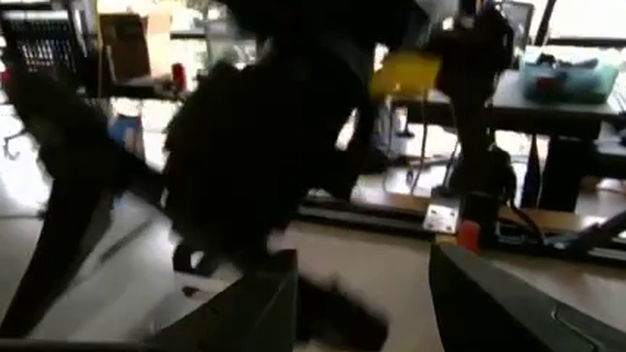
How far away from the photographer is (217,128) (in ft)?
0.655

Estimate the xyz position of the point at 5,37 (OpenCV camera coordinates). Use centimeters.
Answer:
(-155.6, -70.0, 236.6)

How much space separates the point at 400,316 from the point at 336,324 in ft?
1.422

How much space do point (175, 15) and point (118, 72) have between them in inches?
55.60

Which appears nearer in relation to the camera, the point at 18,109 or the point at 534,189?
the point at 18,109

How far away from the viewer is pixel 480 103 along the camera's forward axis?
0.531 m

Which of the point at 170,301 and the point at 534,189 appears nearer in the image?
the point at 170,301

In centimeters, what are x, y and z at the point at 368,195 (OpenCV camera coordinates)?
(10.6, 3.8, 91.2)

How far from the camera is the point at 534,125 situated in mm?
988

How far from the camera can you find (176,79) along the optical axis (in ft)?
7.586

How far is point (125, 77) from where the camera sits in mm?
2394

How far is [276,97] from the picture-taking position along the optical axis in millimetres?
206

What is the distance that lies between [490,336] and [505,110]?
100.6cm

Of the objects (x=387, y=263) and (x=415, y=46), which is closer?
(x=415, y=46)

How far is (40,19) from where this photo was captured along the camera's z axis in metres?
2.256

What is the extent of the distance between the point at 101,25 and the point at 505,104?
2.113 m

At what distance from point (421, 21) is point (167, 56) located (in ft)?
8.530

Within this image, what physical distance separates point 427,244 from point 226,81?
0.614 metres

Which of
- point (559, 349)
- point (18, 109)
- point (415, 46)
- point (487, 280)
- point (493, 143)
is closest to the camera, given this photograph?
point (559, 349)

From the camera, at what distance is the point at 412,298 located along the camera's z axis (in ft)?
2.062

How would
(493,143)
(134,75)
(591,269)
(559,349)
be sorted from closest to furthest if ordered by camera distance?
(559,349), (493,143), (591,269), (134,75)

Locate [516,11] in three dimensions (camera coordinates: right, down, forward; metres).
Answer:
(1.211, -0.980, 2.841)

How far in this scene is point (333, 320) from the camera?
0.189 m
